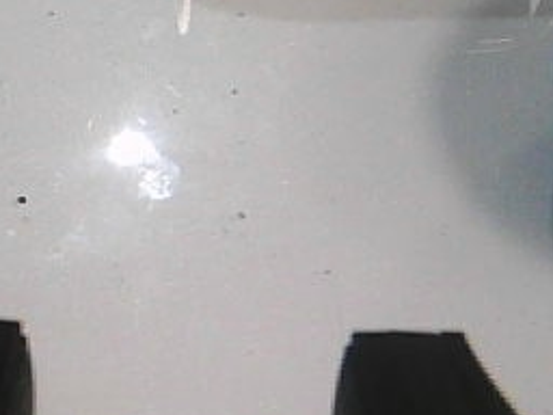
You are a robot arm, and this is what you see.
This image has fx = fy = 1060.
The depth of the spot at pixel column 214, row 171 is 38 centimetres.
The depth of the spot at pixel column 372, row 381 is 11 centimetres.
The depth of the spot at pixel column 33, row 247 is 36 centimetres.
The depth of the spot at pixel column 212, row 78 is 40 centimetres.
